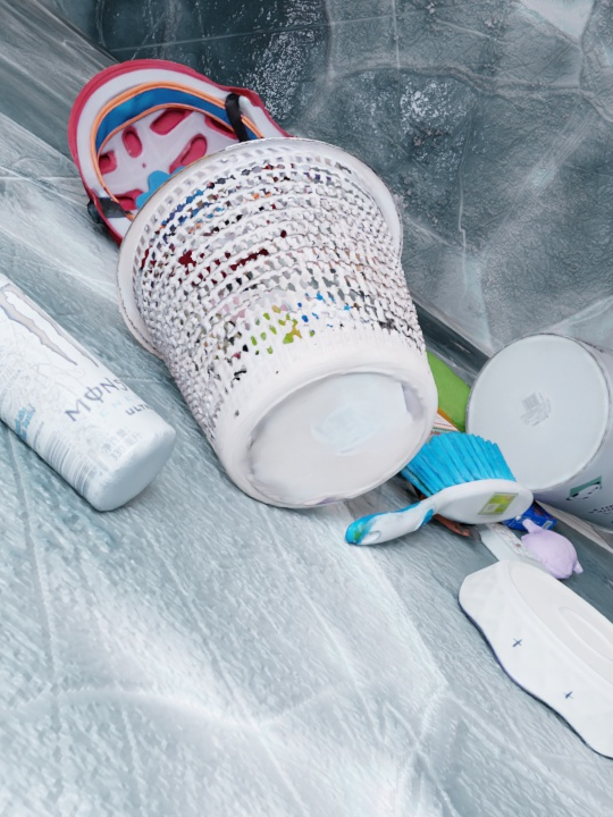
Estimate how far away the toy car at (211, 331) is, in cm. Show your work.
Edge pixels: (175, 346), (248, 346)
True size: about 6.6 cm
Size in pixels = 248 - 175 = 73 px
Focal length: about 1040 px
Distance from the camera = focal length * true size / size in pixels = 1040 * 6.6 / 73 = 94.0 cm
